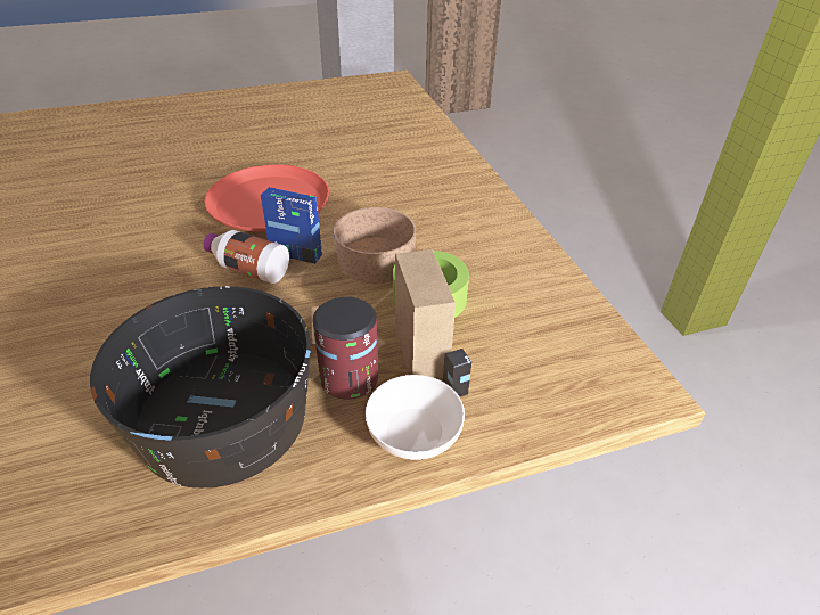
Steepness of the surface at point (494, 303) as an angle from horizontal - 0 deg
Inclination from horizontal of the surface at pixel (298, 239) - 90 deg
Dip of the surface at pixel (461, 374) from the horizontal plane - 90 deg
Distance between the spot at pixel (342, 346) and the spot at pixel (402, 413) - 11 centimeters
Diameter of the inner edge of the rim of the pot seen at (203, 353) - 22 centimeters
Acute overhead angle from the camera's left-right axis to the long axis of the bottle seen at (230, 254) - 25 deg
